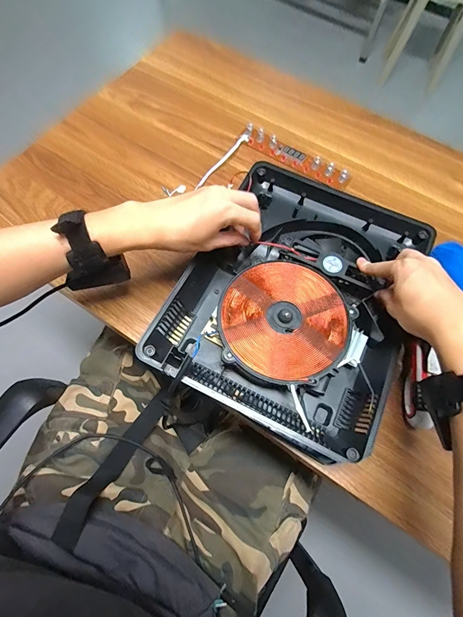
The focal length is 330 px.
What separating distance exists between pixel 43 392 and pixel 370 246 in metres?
0.52

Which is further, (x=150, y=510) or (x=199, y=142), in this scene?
(x=199, y=142)

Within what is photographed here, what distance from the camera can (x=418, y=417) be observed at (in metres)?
0.38

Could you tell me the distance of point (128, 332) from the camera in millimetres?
439

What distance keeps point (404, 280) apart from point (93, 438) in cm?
50.2

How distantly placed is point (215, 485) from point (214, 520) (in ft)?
0.16

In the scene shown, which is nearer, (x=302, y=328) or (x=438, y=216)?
(x=302, y=328)

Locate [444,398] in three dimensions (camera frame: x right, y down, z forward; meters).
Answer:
(0.176, 0.076, 0.273)

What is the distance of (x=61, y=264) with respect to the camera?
0.32 meters

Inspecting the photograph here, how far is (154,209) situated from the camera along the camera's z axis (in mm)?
357

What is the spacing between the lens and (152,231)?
0.35 meters

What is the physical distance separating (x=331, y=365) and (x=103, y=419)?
0.38m

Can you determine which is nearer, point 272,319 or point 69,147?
point 272,319

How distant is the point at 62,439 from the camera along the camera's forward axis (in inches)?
20.60

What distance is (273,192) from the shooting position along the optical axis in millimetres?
507

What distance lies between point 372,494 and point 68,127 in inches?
28.39

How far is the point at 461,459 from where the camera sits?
25.0 cm

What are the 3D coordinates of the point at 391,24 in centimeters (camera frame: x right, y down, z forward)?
(86.8, -154.8, 187.2)

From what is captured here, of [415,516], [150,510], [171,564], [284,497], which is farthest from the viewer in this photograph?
[284,497]

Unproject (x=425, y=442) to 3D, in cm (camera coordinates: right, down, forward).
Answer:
(23.4, 16.3, 39.5)

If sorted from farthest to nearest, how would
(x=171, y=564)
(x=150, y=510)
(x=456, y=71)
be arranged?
(x=456, y=71) → (x=150, y=510) → (x=171, y=564)

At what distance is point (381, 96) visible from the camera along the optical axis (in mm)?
2074

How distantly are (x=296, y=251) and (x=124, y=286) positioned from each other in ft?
0.80
